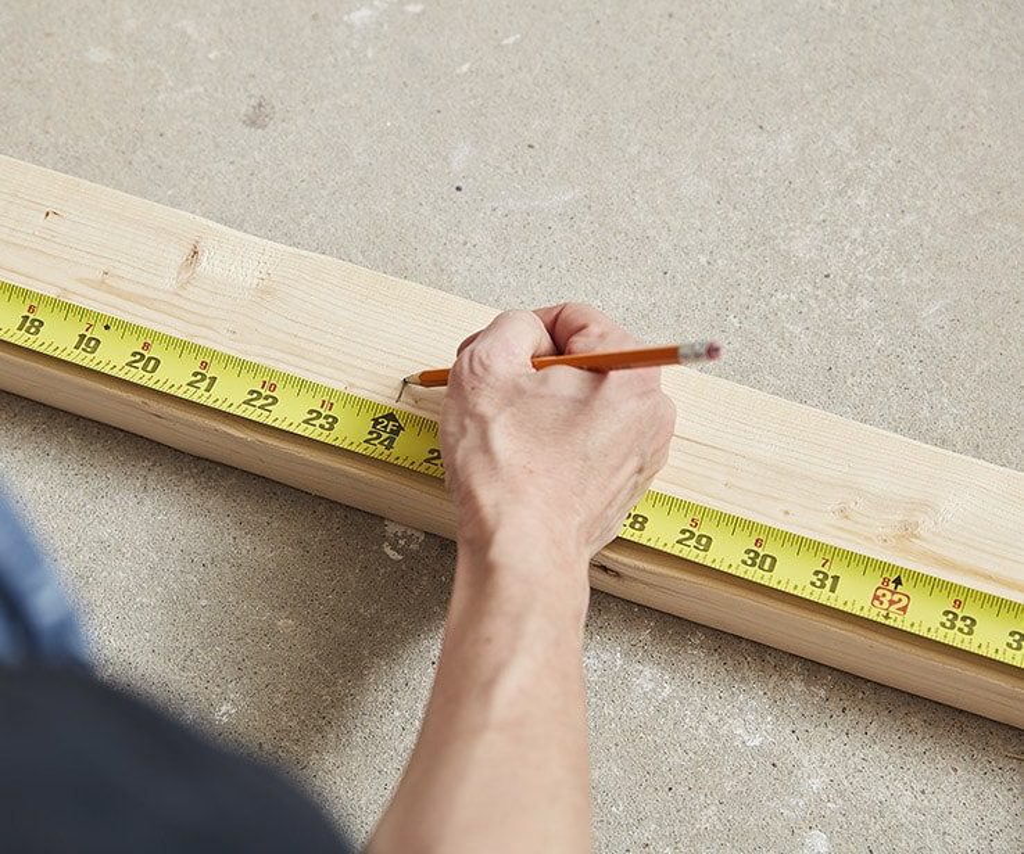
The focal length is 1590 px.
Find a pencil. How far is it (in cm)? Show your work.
Position in the image: (600, 361)
Edge pixels: (403, 380), (719, 350)
Size in the image = √((719 − 403)² + (380 − 350)²) = 317 px
Physical size ≈ 12.0 cm
Distance = focal length × physical size / size in the image = 1590 × 12.0 / 317 = 60.2 cm
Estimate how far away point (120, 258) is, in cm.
73.0
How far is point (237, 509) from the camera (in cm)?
73.9
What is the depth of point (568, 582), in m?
0.59
